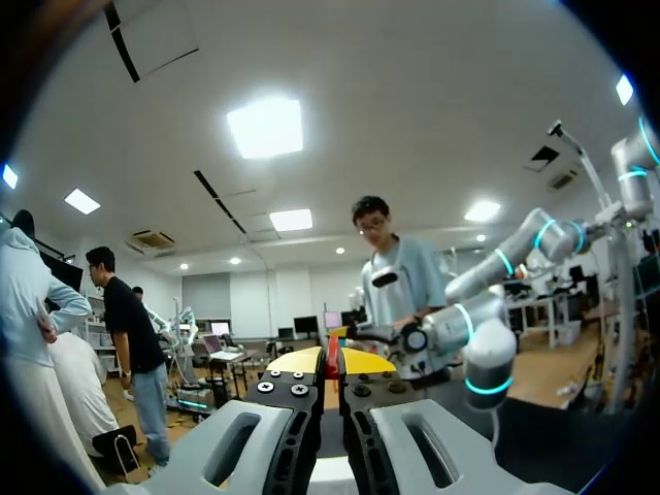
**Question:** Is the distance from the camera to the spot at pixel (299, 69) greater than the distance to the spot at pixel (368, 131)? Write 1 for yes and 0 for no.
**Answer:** 0

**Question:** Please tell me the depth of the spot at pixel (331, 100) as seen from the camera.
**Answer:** 1.42m

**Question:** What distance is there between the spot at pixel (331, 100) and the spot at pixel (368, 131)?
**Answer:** 0.51m

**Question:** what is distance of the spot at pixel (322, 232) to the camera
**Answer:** 3.91m

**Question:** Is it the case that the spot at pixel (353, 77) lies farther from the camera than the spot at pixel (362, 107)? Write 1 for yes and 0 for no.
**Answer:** 0

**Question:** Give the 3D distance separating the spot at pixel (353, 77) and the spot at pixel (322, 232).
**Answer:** 2.86m

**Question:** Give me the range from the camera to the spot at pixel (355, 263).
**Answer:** 4.74m

